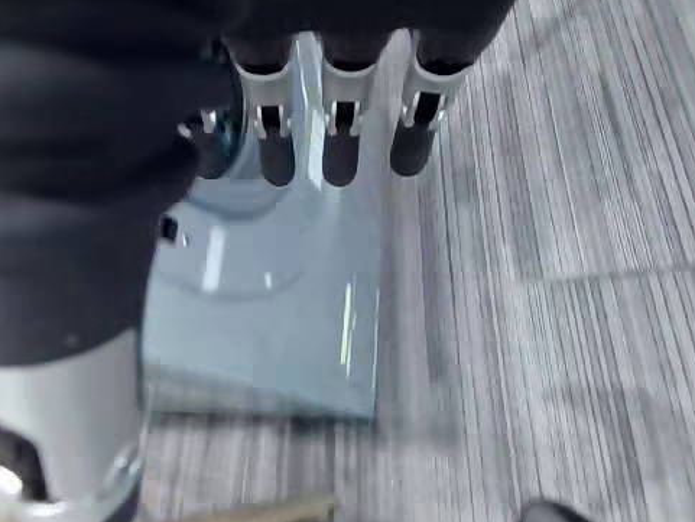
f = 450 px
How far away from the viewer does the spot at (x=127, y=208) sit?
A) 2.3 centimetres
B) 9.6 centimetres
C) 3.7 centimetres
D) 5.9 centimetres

D

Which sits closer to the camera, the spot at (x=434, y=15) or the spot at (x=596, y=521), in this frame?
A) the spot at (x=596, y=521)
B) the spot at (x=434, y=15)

B

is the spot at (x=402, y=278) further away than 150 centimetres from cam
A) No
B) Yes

A

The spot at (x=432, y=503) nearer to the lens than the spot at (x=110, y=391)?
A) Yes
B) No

B

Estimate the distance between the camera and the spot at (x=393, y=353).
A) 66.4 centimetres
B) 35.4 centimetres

A

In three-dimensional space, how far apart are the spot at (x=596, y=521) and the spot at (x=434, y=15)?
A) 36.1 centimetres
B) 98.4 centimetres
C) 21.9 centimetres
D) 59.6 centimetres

D

